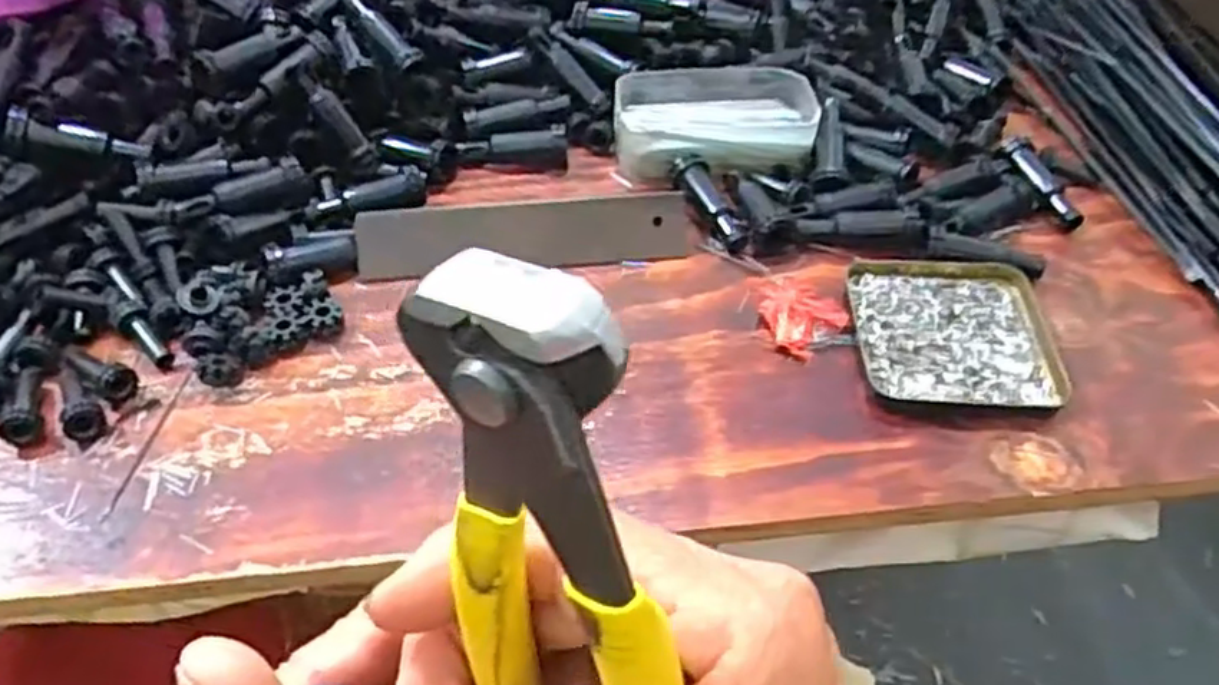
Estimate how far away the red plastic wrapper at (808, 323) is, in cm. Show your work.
Opposite edges: (759, 316), (850, 316)
Physical size ≈ 4.7 cm
Size in pixels = 850 - 759 = 91 px
Focal length ≈ 930 px
Distance from the camera = focal length * physical size / size in pixels = 930 * 4.7 / 91 = 48.0 cm
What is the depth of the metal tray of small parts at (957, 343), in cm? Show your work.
Opposite edges: (854, 331), (1054, 337)
Physical size ≈ 10.2 cm
Size in pixels = sqrt((1054 - 854)^2 + (337 - 331)^2) = 200 px
Distance from the camera = focal length * physical size / size in pixels = 930 * 10.2 / 200 = 47.4 cm
